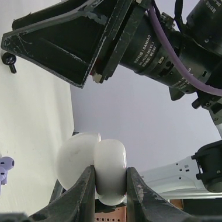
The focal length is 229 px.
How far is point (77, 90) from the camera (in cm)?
78.9
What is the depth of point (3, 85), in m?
0.27
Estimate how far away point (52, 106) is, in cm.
49.8
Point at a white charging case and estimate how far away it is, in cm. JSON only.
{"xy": [82, 161], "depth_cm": 15.2}
